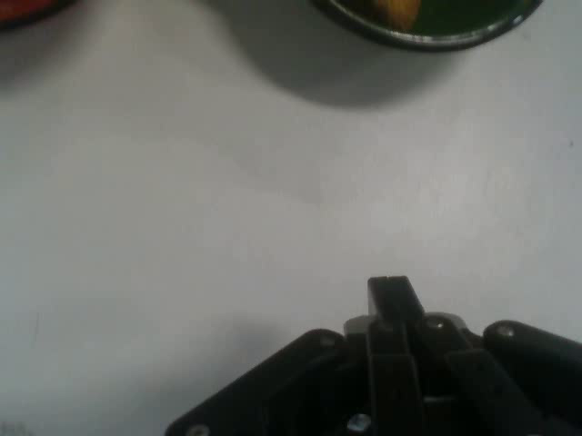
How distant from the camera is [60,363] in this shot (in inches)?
10.40

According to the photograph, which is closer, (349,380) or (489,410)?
(489,410)

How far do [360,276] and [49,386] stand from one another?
6.32 inches

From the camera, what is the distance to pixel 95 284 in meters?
0.270

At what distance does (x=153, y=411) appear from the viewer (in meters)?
0.267

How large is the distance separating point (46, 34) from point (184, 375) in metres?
0.185

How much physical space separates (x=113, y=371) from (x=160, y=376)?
0.073ft

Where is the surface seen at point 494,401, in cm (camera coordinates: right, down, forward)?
(3.7, 3.4, 10.1)

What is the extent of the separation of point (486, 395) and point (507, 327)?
4.0 centimetres

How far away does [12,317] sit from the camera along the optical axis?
0.263 meters

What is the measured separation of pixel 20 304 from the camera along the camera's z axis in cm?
26.5

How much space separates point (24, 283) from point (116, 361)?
0.189ft

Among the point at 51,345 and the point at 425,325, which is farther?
the point at 51,345

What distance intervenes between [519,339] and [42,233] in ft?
0.734

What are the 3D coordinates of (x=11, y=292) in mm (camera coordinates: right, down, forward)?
(-133, 36, 265)

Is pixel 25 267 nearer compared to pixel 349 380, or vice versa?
pixel 349 380

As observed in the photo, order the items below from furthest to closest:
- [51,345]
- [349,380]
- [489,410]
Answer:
[51,345], [349,380], [489,410]

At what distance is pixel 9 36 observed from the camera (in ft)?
0.919

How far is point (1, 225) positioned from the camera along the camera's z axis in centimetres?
26.8

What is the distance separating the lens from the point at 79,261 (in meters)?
0.271

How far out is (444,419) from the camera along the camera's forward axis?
111 mm

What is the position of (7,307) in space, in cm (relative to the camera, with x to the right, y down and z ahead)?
(-13.5, 4.3, 26.4)

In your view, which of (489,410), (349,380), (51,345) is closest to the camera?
(489,410)
